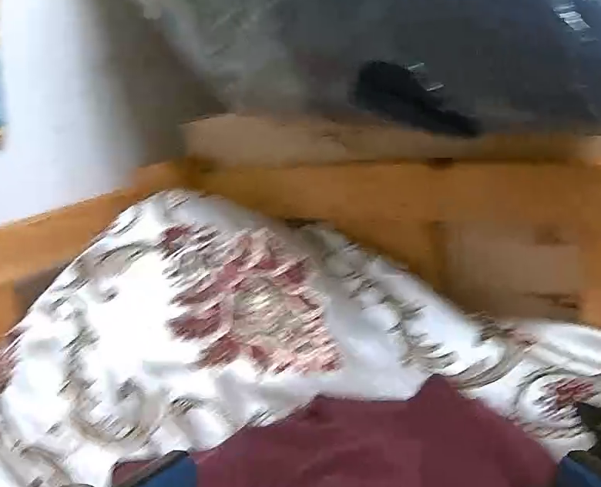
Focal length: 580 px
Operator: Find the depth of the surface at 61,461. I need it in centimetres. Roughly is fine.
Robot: About 37 cm from the camera.
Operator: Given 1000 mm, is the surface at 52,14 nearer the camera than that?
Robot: Yes.
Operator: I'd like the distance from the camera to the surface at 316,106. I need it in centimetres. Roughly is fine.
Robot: Looks like 52 cm.
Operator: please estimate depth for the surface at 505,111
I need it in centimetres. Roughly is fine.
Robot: The surface at 505,111 sits about 39 cm away.
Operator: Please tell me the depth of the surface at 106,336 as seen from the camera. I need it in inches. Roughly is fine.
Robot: The camera is 18 in from the surface at 106,336.
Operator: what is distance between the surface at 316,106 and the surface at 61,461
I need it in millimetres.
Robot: I get 362 mm.
